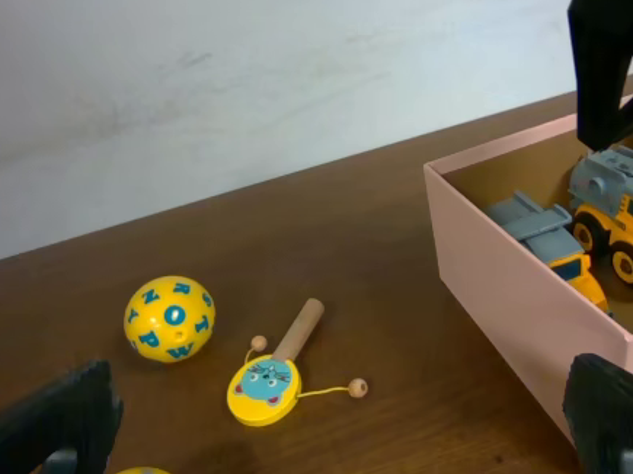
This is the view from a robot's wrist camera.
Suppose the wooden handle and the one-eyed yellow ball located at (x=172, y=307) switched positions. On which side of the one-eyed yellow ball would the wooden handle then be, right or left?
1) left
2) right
1

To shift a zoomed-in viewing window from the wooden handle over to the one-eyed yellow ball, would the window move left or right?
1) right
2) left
2

